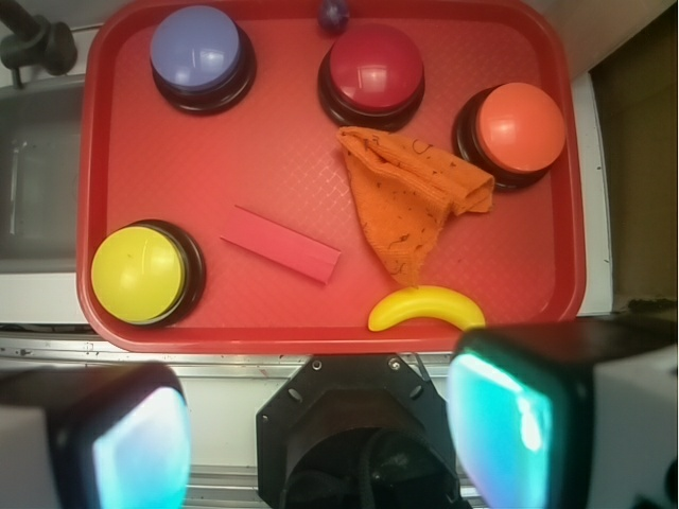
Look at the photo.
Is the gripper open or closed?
The gripper is open, with a wide gap between its two fingers.
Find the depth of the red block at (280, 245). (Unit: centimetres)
27.1 cm
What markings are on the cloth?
It has small dark squiggles and specks scattered over it.
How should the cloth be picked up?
Pinch a raised fold and lift.
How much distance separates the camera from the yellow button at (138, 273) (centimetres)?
24.7 cm
